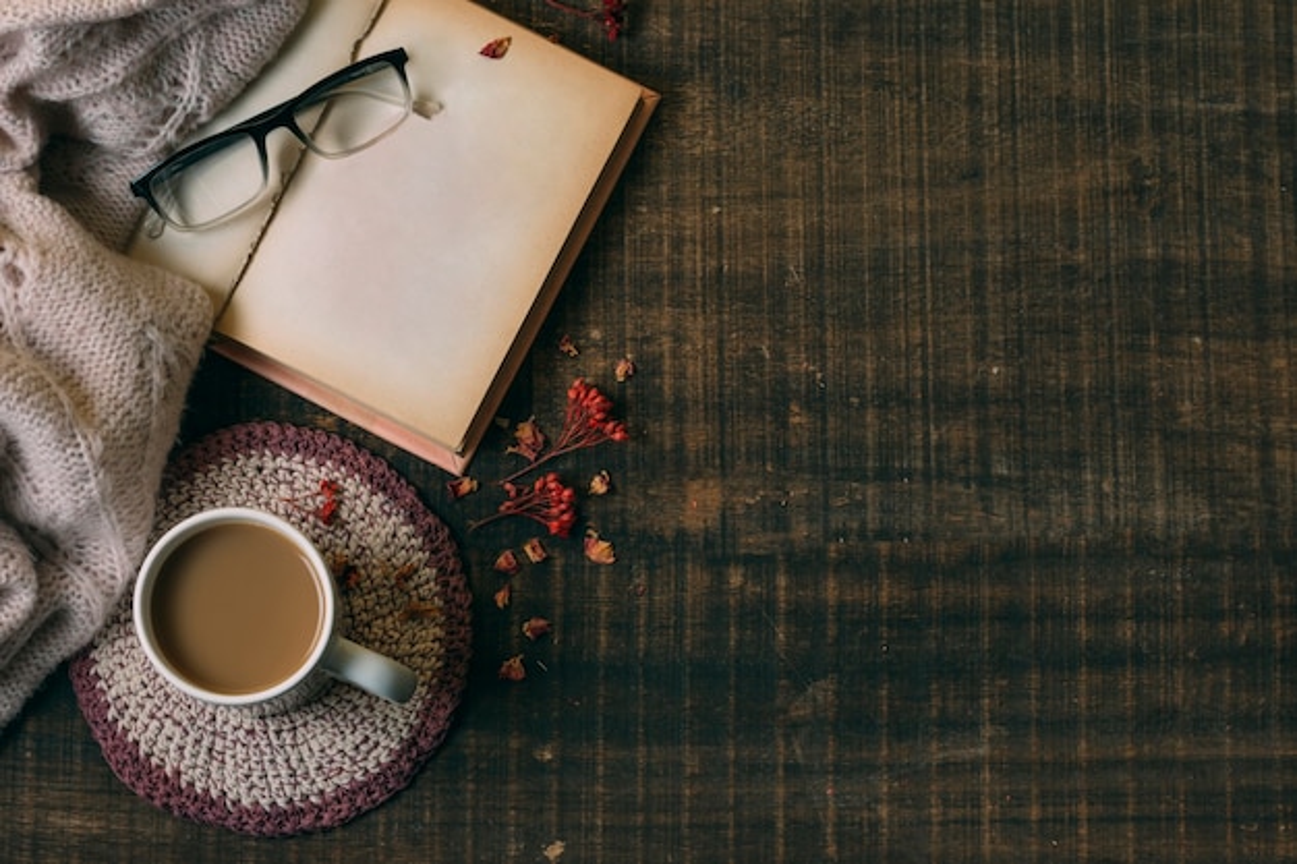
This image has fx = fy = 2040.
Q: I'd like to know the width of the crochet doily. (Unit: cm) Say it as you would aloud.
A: eighteen centimetres
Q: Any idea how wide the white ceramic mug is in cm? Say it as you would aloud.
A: nine centimetres
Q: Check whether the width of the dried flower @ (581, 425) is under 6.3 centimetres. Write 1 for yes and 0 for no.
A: 1
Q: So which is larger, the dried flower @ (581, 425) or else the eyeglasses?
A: the eyeglasses
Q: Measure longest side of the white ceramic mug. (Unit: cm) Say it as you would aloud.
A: thirteen centimetres
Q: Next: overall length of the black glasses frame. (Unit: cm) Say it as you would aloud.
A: fourteen centimetres
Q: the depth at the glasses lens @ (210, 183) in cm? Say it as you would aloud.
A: ninety-four centimetres
